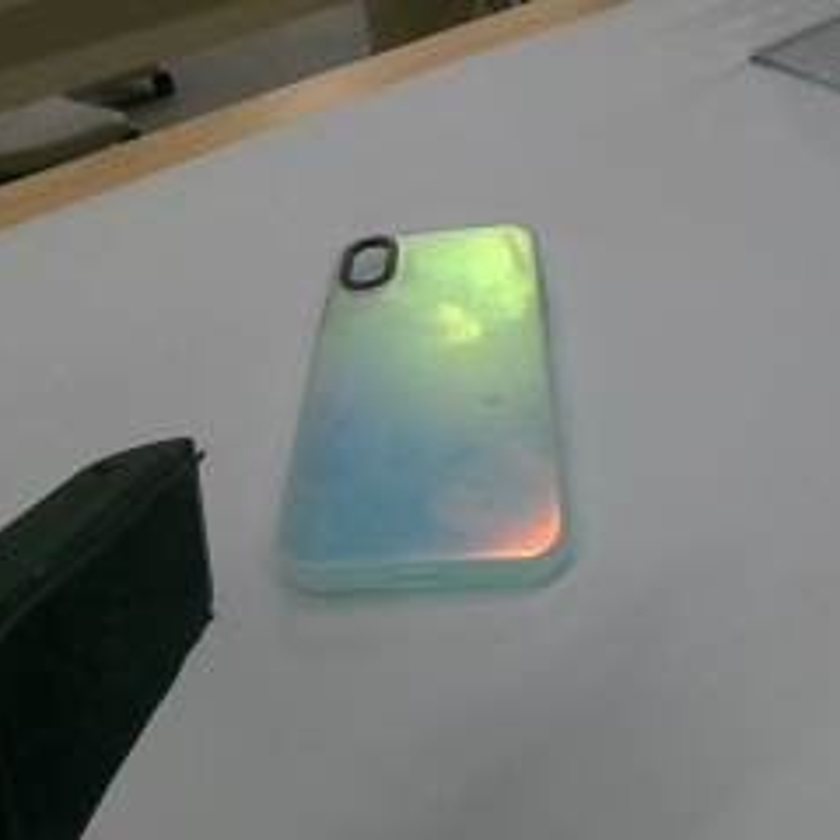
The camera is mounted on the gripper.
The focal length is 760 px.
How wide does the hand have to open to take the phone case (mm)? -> 74
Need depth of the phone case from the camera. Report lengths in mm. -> 203
